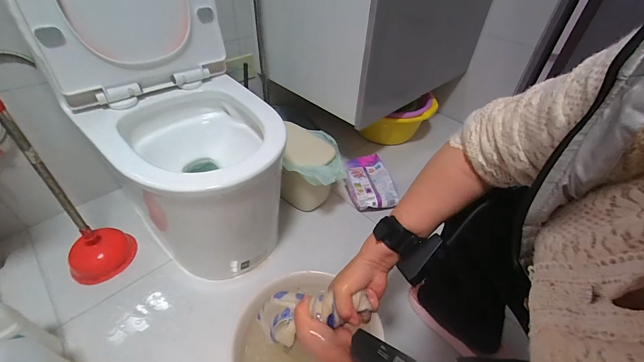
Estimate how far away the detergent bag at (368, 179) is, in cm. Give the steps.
Endpoints: (360, 156), (378, 210)
Actual size ≈ 19.6 cm
Size in pixels = √((378 - 360)² + (210 - 156)²) = 57 px
Focal length ≈ 300 px
Distance from the camera = focal length × actual size / size in pixels = 300 × 19.6 / 57 = 103.2 cm
